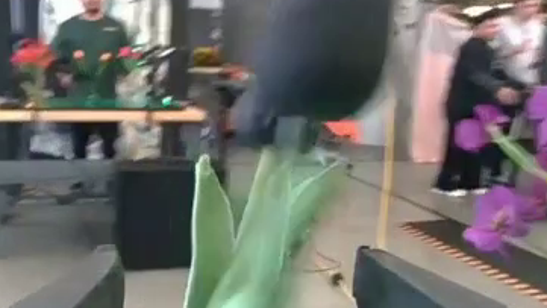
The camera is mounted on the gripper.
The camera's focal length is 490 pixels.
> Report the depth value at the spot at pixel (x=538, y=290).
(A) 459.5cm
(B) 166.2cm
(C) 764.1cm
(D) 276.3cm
(D)
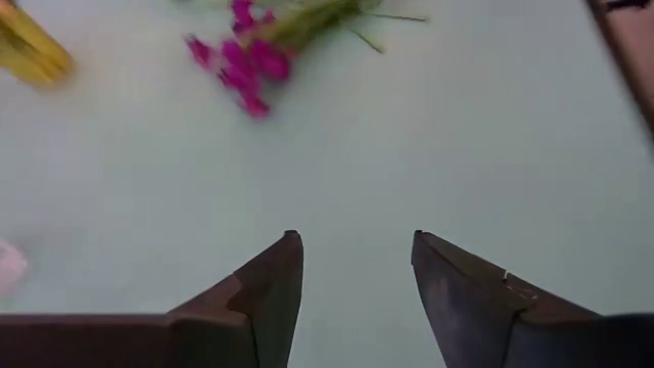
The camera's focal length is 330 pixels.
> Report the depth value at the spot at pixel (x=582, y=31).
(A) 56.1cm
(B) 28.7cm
(B)
